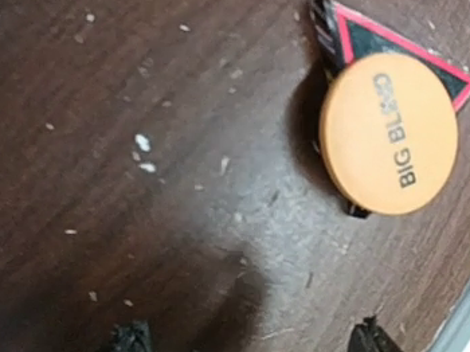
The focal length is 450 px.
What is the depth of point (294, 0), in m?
0.138
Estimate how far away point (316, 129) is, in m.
0.136
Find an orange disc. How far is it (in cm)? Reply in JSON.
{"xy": [388, 128], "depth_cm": 12.7}
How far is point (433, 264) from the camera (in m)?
0.145
